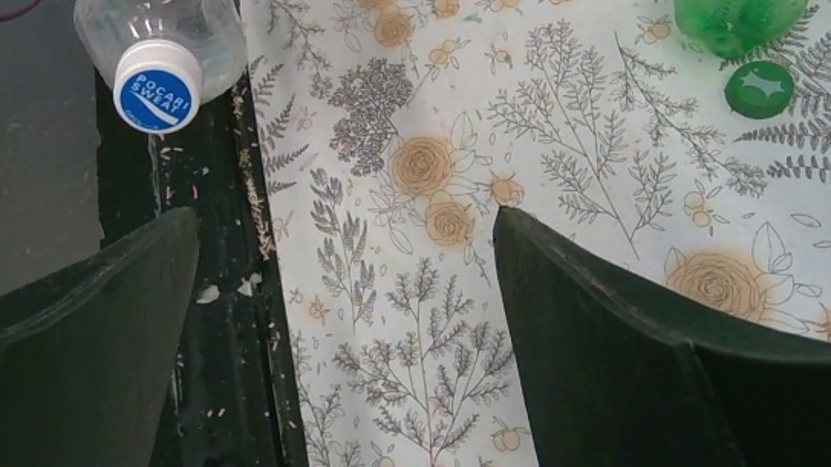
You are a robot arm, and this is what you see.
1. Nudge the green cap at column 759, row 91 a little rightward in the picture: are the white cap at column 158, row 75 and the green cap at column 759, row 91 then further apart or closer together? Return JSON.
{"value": "further apart"}
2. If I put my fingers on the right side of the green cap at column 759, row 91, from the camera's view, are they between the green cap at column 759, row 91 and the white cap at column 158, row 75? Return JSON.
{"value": "no"}
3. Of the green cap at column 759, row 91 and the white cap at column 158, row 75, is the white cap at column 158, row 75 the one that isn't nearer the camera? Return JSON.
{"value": "no"}
